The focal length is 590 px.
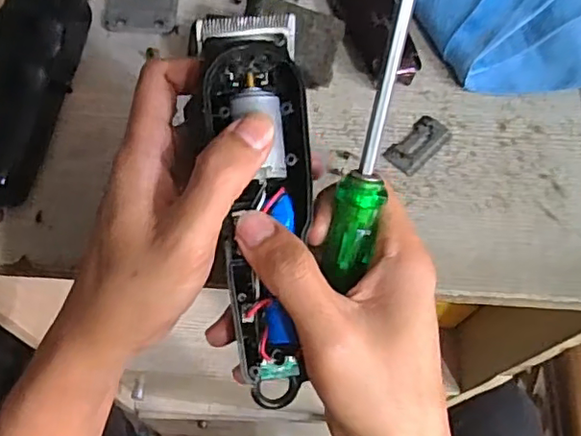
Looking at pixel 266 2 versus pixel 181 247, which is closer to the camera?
pixel 181 247

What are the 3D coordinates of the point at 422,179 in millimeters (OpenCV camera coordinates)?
(76, -22, 349)

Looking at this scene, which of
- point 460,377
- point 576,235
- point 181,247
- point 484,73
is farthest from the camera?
point 460,377

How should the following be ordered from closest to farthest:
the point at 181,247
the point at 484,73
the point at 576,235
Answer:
1. the point at 181,247
2. the point at 576,235
3. the point at 484,73

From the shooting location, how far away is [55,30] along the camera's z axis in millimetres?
336

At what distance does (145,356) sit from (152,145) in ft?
1.156

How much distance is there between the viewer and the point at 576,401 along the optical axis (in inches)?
29.71

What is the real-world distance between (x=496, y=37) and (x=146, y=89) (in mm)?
216

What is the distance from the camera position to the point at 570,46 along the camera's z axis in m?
0.368

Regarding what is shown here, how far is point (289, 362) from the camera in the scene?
0.871 ft

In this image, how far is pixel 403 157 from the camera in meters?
0.354

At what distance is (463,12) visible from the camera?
1.225ft

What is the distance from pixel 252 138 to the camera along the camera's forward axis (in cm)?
25.1

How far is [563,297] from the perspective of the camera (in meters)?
0.319

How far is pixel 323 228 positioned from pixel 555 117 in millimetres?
189

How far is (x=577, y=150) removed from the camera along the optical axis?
0.359 meters

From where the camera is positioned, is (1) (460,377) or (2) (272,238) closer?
(2) (272,238)

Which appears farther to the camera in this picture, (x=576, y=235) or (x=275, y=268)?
(x=576, y=235)

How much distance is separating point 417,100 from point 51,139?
0.223 m

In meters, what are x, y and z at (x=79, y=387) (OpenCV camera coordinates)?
(-0.100, 0.080, 0.266)

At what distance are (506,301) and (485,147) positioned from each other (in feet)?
0.313

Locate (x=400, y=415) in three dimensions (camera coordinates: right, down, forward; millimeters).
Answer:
(46, 83, 242)

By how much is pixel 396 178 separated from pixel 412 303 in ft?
0.373
